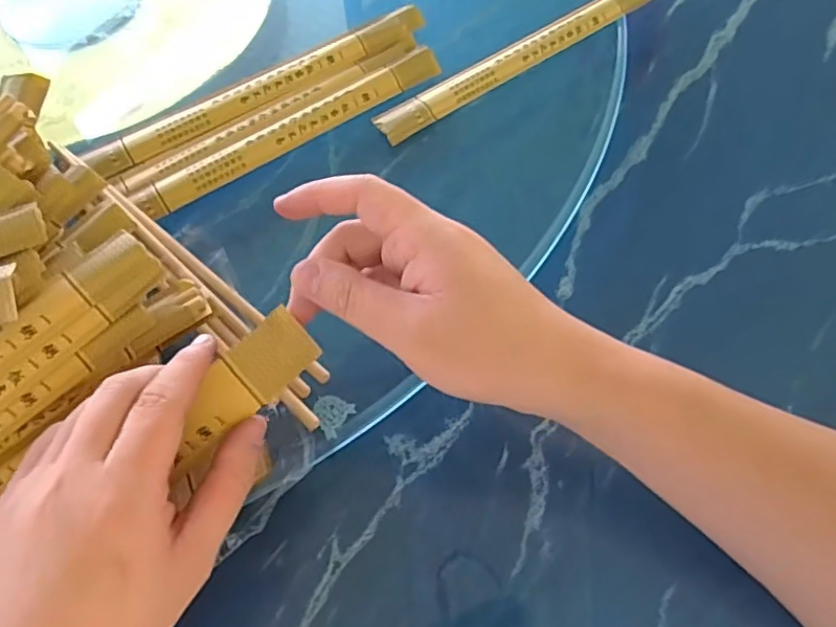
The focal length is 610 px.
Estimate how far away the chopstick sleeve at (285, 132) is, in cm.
43.4
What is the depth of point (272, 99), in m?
0.445
